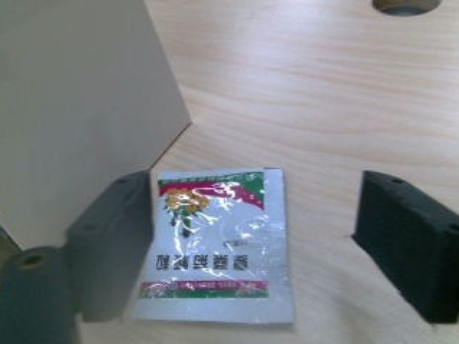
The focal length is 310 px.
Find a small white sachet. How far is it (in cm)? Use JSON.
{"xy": [223, 242], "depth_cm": 15.1}
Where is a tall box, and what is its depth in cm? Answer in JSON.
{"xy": [46, 108], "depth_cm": 12.9}
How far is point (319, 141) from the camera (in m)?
0.184
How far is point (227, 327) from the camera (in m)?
0.134
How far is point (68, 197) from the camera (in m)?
0.153
